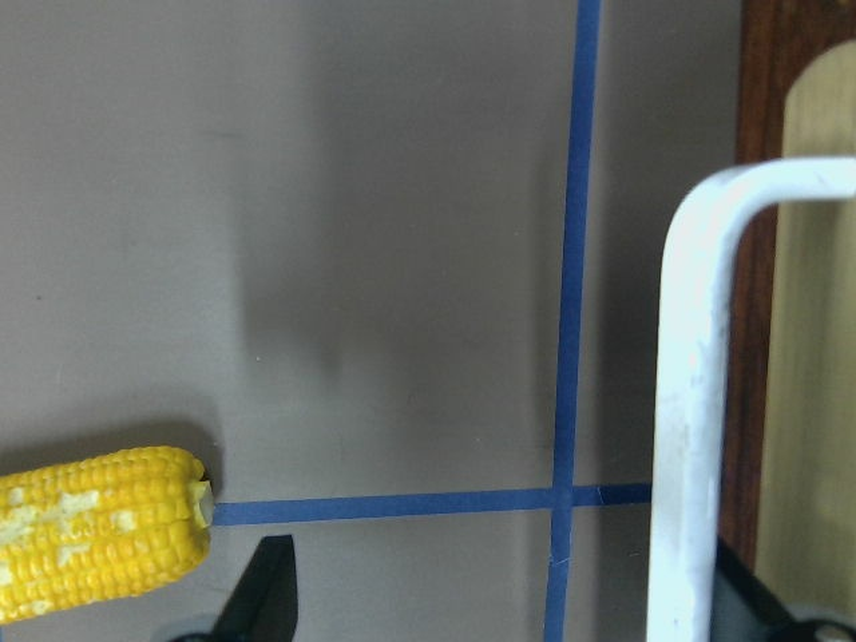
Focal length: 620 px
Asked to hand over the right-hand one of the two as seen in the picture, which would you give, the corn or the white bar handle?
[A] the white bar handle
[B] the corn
A
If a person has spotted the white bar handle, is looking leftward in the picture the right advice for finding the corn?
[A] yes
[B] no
A
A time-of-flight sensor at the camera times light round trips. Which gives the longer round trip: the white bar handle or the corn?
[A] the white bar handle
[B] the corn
B
